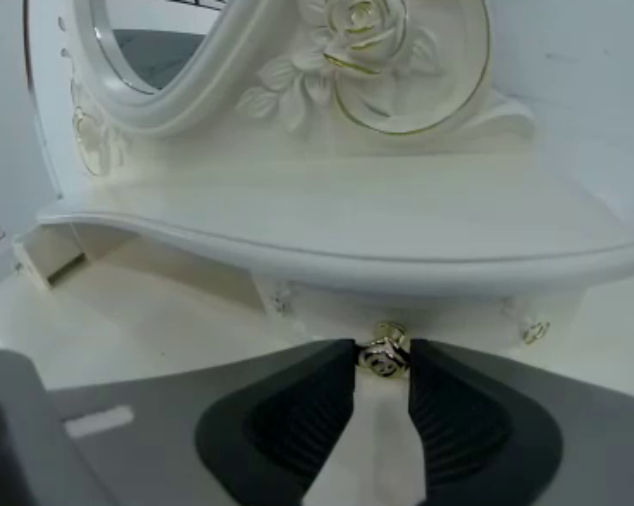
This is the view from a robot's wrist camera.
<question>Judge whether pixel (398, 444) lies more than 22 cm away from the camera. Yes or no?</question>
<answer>no</answer>
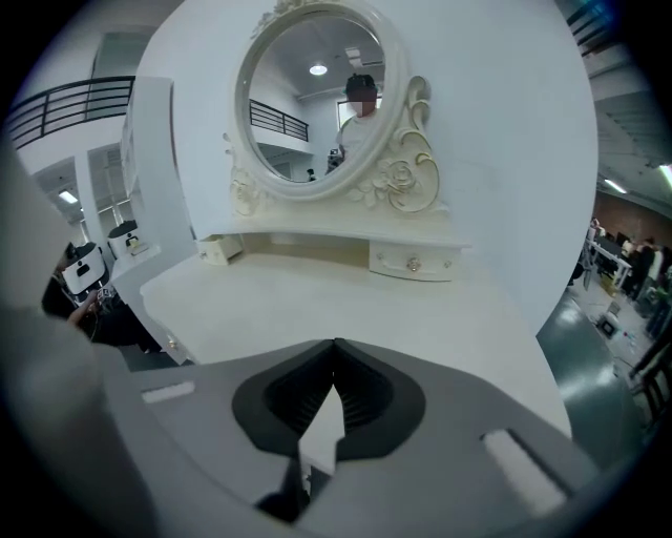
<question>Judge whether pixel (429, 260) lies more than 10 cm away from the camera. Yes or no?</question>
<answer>yes</answer>
